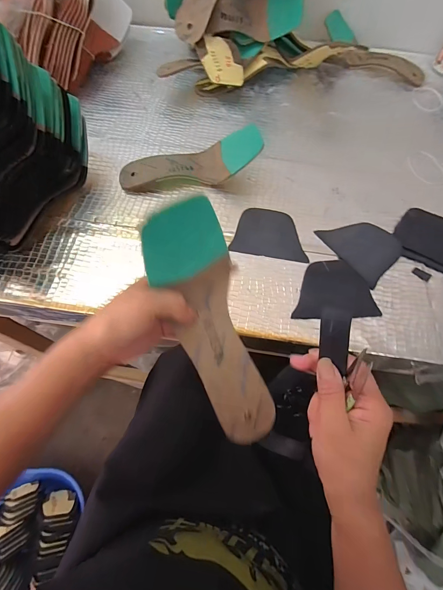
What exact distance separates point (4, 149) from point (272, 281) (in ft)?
1.283

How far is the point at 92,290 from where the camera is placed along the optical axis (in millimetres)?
419

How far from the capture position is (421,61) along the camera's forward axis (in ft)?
2.131

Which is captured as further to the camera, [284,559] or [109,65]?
[109,65]

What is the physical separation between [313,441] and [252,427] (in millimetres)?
61

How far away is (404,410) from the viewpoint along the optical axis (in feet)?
3.003

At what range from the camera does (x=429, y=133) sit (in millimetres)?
559

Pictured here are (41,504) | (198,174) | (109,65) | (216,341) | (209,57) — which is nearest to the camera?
(216,341)

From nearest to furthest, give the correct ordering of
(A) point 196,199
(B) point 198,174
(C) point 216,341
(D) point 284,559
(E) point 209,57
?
(A) point 196,199
(C) point 216,341
(D) point 284,559
(B) point 198,174
(E) point 209,57

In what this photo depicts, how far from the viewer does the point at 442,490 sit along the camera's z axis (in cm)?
74.4

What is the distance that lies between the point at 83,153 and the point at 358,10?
679mm

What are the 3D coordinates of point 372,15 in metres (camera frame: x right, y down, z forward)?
(0.331, -0.611, 0.656)

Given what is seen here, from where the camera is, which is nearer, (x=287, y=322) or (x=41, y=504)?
(x=287, y=322)

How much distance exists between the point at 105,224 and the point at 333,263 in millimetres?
350

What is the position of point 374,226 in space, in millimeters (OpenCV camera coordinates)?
(240, -107, 469)

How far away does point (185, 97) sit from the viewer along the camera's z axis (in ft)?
1.941

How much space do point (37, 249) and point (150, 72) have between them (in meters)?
0.455

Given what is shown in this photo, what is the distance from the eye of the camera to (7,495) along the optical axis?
2.580ft

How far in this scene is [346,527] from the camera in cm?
26.8

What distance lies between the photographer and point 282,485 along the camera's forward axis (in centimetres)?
43.5

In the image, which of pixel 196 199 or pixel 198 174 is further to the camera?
pixel 198 174

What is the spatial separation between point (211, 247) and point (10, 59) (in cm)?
35.4

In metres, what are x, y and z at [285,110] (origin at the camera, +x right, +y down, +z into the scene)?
(0.121, -0.351, 0.569)
